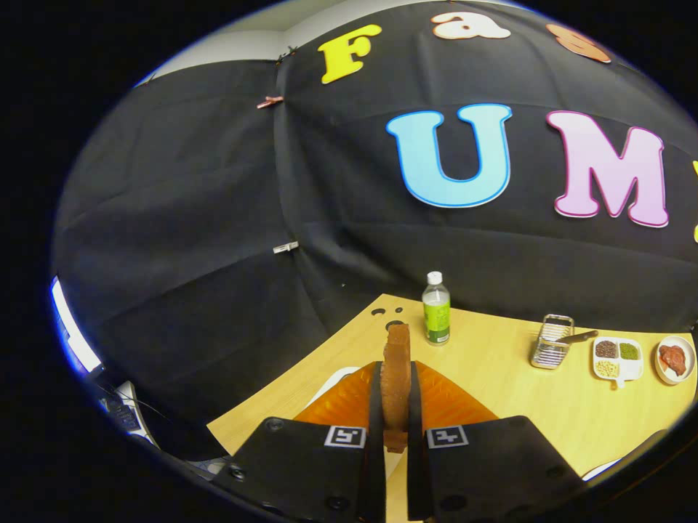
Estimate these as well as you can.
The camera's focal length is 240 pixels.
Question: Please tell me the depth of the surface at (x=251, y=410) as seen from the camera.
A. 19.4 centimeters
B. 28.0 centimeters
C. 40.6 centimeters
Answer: C

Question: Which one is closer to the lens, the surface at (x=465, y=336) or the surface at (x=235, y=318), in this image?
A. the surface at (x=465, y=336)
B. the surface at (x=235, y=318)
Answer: A

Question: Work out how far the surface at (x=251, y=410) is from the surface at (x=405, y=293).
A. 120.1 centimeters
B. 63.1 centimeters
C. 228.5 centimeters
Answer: B

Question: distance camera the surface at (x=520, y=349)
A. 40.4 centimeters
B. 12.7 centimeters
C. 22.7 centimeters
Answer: A

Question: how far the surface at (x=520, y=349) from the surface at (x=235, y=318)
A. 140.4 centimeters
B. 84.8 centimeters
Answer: B

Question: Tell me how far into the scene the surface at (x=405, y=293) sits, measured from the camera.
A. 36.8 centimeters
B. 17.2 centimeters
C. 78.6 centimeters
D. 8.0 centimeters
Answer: C

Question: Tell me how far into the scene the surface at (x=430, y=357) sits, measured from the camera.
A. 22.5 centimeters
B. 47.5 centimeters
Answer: B

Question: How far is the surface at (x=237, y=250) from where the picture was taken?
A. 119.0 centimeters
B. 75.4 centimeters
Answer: B

